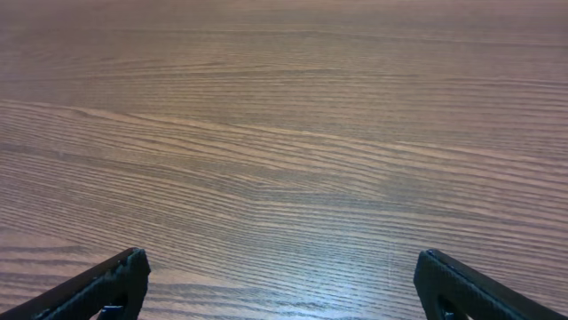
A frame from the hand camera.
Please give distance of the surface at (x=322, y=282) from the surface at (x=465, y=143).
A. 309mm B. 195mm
B. 195mm

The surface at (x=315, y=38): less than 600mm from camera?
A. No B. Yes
B. Yes

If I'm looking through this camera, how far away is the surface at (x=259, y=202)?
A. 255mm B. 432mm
A. 255mm

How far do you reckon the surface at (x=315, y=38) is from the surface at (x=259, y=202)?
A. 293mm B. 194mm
A. 293mm

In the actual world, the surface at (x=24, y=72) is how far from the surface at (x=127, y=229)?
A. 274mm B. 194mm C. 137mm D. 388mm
D. 388mm

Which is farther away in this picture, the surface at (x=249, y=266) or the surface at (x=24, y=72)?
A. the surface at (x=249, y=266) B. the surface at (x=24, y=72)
B. the surface at (x=24, y=72)

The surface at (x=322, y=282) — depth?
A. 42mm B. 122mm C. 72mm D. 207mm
D. 207mm

